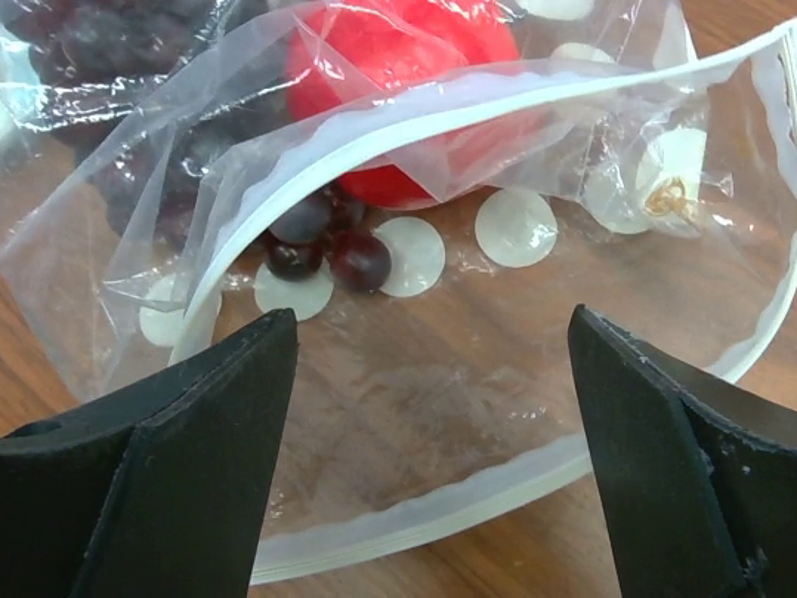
The red ball-like fruit at (402, 30), left or right of the fingertips, and how much (cm)? Use a full sentence. The TCP must translate sideways to align with the red ball-like fruit at (402, 30), by 0.8 cm to the left.
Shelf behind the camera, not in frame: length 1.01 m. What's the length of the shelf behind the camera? The shelf is 1.01 m long.
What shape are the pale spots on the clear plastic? They're round, like flat discs.
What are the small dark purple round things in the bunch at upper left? They look like dark grapes.
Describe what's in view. Two black gripper fingers reach in from the bottom corners over an open clear plastic bag with a white rim. Dark grapes and a bright red rounded object are toward the top, with pale round spots on the plastic. It all sits on a brown wood-grain surface.
How far back from the lens is the red ball-like fruit at (402, 30) (cm)? Use a full sentence. The camera is separated from the red ball-like fruit at (402, 30) by 15.6 cm.
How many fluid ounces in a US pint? 16 US fluid ounces
